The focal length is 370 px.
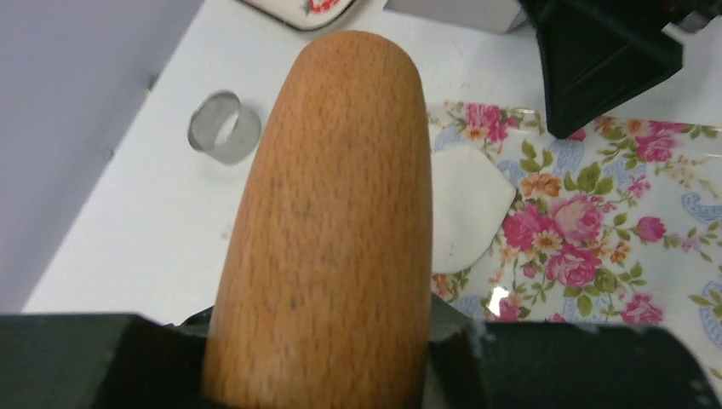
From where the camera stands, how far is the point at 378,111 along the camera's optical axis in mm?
69

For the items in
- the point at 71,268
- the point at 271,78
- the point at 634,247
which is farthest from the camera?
the point at 71,268

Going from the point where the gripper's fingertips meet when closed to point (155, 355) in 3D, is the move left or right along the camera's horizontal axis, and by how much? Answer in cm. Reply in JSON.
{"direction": "left", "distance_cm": 1.6}

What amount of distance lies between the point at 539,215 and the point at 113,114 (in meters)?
0.550

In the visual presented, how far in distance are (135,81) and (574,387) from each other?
0.621 m

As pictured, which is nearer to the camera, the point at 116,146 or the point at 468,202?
the point at 468,202

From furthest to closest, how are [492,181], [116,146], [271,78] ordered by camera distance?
[116,146] > [271,78] > [492,181]

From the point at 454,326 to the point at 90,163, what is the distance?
0.564 m

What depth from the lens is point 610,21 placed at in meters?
0.174

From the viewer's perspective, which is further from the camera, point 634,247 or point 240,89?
point 240,89

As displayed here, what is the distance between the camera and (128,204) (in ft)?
1.367

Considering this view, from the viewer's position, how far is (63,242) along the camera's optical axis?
443mm

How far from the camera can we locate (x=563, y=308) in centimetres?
22.1

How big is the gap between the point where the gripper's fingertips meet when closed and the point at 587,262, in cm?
16.4

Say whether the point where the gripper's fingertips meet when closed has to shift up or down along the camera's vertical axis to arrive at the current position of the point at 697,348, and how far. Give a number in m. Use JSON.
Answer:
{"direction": "down", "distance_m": 0.056}

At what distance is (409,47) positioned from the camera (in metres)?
0.333

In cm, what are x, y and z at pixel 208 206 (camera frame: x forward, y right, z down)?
(36.7, -15.1, -0.3)

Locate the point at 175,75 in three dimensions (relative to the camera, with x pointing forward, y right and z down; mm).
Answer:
(461, -231, -169)

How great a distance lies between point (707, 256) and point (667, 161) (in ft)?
0.198

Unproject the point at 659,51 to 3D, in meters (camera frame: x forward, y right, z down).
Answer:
(0.171, 0.141, -0.074)

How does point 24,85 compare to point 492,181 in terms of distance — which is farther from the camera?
point 24,85

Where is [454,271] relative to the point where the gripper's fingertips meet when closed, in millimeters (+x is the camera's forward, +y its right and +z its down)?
(100, 70, 25)

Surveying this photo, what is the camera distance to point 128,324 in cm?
3.3

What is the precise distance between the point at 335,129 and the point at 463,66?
0.277 meters

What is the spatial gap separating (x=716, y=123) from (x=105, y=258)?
0.542 meters

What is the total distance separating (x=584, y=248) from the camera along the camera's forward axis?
22.7 cm

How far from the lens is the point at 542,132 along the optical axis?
261 millimetres
